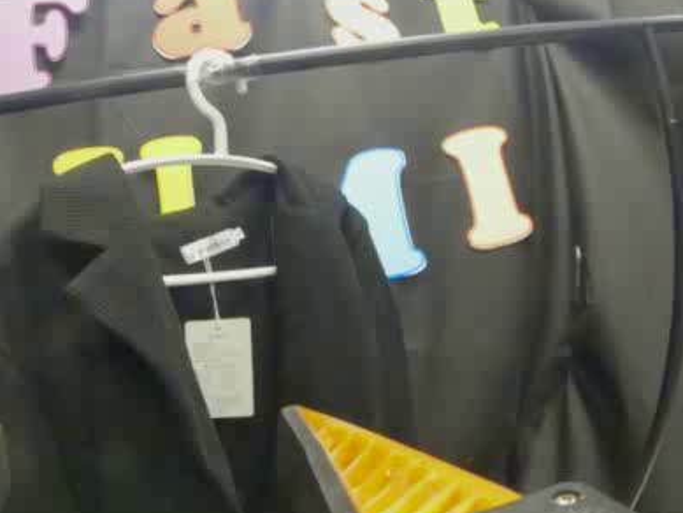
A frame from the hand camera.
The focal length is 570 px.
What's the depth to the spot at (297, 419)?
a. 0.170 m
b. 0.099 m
a
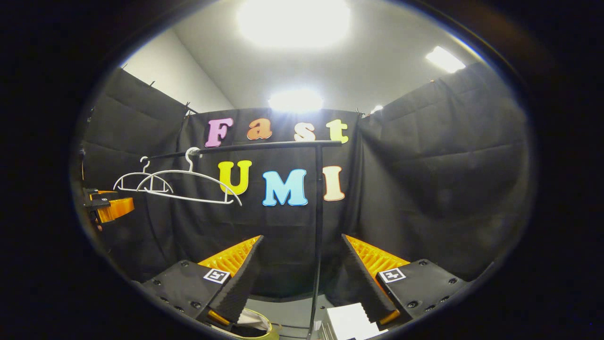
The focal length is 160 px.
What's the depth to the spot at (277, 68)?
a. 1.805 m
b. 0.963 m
a
